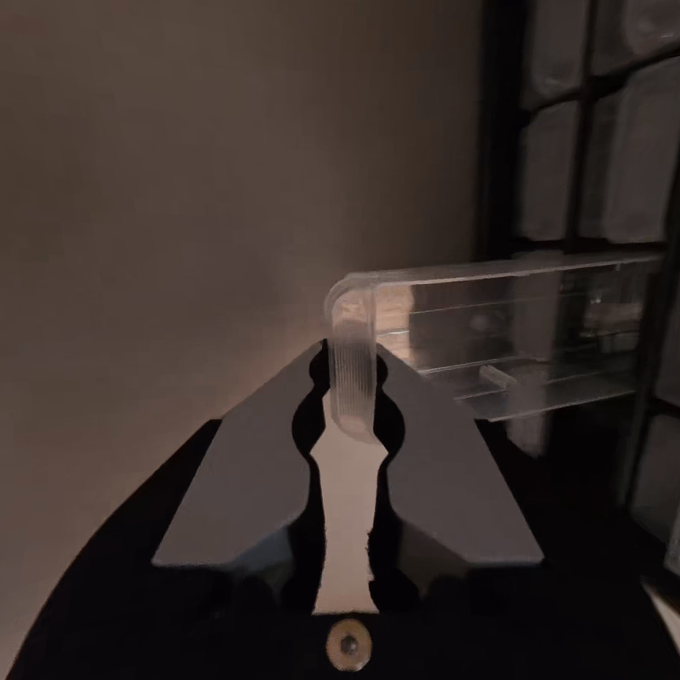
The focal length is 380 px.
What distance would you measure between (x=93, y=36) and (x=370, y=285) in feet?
0.532

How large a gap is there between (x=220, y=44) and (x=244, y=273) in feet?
0.317

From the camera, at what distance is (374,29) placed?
0.198 m

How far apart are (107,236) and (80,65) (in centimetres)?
6.6

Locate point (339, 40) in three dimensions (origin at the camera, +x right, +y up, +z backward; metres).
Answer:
(0.001, 0.137, -0.196)

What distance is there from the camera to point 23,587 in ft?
0.702

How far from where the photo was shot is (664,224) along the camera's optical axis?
137 millimetres

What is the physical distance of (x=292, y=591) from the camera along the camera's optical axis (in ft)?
0.816

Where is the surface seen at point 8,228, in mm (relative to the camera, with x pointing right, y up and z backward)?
(-142, 46, -179)

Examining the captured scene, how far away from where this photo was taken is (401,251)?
0.226 meters

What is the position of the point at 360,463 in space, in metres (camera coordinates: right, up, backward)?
(0.015, -0.086, -0.252)

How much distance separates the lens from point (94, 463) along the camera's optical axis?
209 mm

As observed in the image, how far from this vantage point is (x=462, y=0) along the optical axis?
20.5cm

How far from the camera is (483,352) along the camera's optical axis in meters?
0.194

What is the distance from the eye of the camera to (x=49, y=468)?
204 mm
